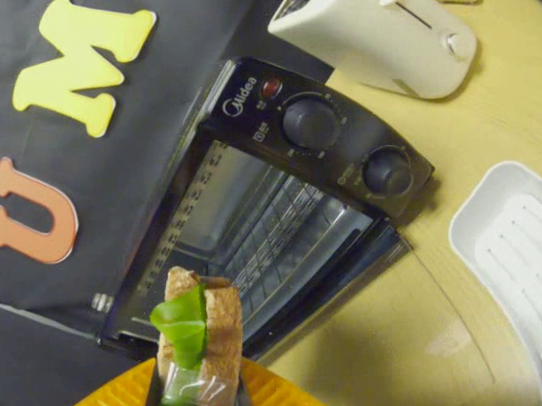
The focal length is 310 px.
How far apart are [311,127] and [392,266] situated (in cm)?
14.4

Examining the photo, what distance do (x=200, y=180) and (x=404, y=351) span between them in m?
0.20

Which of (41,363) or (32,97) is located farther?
(41,363)

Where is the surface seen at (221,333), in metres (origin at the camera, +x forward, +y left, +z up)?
(0.110, 0.017, -0.058)

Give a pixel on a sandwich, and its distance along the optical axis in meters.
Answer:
(199,355), 0.102 meters

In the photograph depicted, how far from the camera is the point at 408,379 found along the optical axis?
0.16 meters

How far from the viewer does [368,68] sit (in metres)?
0.31

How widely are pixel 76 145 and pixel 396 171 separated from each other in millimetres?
679

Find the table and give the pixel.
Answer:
(523,108)

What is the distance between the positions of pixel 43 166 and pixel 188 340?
0.74 metres

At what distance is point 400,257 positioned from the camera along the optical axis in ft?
0.77

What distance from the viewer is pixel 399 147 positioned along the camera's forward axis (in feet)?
0.68

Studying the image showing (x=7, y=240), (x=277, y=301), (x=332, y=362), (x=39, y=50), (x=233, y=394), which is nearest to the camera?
(x=233, y=394)

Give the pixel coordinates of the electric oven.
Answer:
(278, 203)

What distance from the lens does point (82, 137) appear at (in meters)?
0.60

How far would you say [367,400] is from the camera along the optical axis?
17.3 centimetres

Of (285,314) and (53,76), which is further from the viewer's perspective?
(53,76)

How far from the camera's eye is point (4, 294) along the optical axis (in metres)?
0.66

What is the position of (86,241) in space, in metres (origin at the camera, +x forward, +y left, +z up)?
(0.699, 0.484, -0.110)

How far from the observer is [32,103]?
0.53 m
